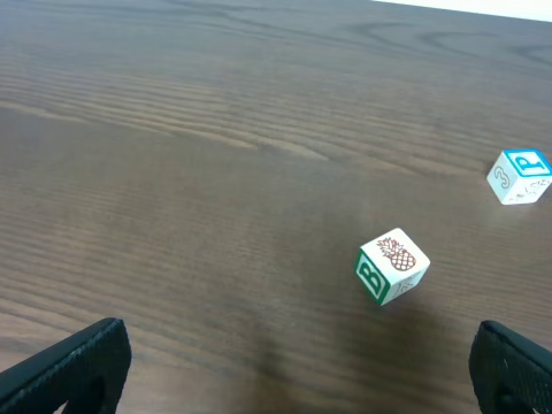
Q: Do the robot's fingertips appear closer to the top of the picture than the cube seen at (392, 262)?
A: No.
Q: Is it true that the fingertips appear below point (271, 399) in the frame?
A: No.
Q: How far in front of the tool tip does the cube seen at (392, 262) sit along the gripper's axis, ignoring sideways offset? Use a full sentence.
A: To be level with the cube seen at (392, 262), the gripper must still advance 10.8 centimeters.
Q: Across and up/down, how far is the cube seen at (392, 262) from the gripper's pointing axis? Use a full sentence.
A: The sideways and vertical offset from the gripper's axis to the cube seen at (392, 262) is 5.5 centimeters right and 5.0 centimeters down.
